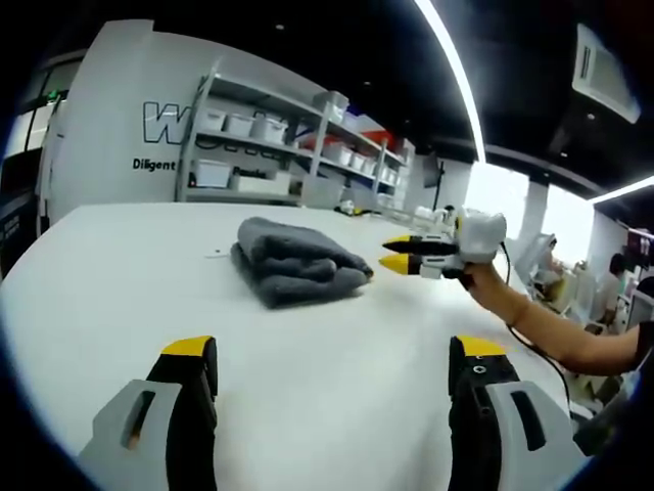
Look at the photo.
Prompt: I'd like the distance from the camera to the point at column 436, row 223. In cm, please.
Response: 104 cm.

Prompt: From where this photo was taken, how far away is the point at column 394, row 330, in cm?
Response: 24 cm.

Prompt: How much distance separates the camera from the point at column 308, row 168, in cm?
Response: 317 cm.

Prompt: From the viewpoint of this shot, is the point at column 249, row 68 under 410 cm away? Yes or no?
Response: Yes.

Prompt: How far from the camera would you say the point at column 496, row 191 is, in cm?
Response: 434 cm.

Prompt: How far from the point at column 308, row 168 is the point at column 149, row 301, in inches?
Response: 128 in.

